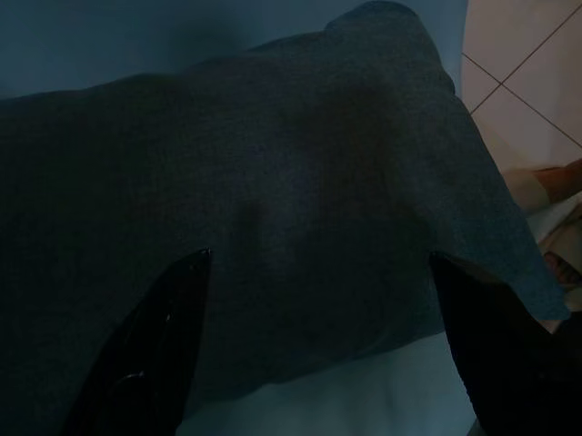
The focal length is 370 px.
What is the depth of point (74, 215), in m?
0.181
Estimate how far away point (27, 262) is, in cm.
17.1
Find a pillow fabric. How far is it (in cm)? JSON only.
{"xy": [322, 158], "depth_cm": 19.8}
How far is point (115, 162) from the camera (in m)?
0.193
